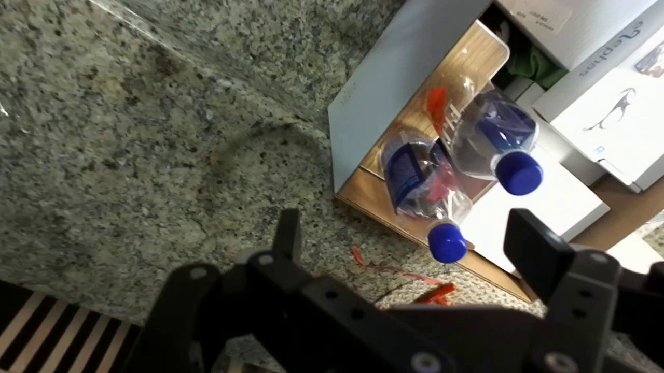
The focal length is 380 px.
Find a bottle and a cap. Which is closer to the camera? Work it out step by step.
Bottle: at (429, 198), depth ≈ 34.4 cm
Cap: at (448, 247), depth ≈ 31.2 cm
Depths: 31.2 < 34.4
Answer: cap
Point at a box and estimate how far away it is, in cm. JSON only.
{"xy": [570, 26], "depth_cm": 37.0}
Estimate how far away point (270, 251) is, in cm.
11.9
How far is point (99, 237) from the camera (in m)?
0.57
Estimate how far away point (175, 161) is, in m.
0.51
